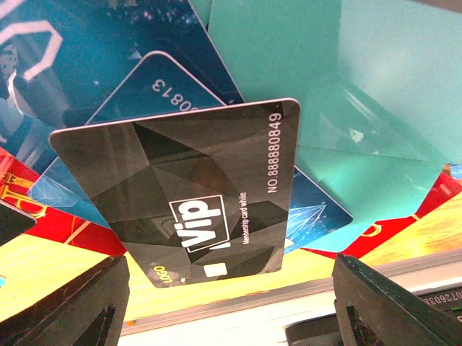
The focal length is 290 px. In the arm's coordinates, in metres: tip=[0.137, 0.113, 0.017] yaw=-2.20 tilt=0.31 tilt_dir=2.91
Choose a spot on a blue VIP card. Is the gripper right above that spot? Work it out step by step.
Blue VIP card: at (316, 215)
Spot straight below the gripper: (227, 248)
Gap right in the image ≈ 0.031 m
Gap up in the image ≈ 0.012 m
Image right, in the arm's axes = (cos(yaw), sin(yaw)) = (cos(-2.20), sin(-2.20)) = (-0.589, -0.808)
Image up, in the arm's axes = (-sin(yaw), cos(yaw)) = (0.808, -0.589)
Move = gap right * image right + gap up * image up = 0.031 * (-0.589, -0.808) + 0.012 * (0.808, -0.589) = (-0.009, -0.032) m
New position = tip + move = (0.137, 0.113) + (-0.009, -0.032) = (0.128, 0.081) m
Distance to move = sqrt((-0.009)^2 + (-0.032)^2) = 0.033 m
Lined up (within 0.02 m)? 0.033 >= 0.02, so no
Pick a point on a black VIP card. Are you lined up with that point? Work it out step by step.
Black VIP card: at (191, 187)
Spot straight below the gripper: (227, 248)
Gap right in the image ≈ -0.010 m
Gap up in the image ≈ 0.035 m
Image right, in the arm's axes = (cos(yaw), sin(yaw)) = (cos(-2.20), sin(-2.20)) = (-0.589, -0.808)
Image up, in the arm's axes = (-sin(yaw), cos(yaw)) = (0.808, -0.589)
Move = gap right * image right + gap up * image up = -0.010 * (-0.589, -0.808) + 0.035 * (0.808, -0.589) = (0.034, -0.013) m
New position = tip + move = (0.137, 0.113) + (0.034, -0.013) = (0.171, 0.100) m
Distance to move = sqrt(0.034^2 + (-0.013)^2) = 0.036 m
Lined up (within 0.02 m)? 0.036 >= 0.02, so no
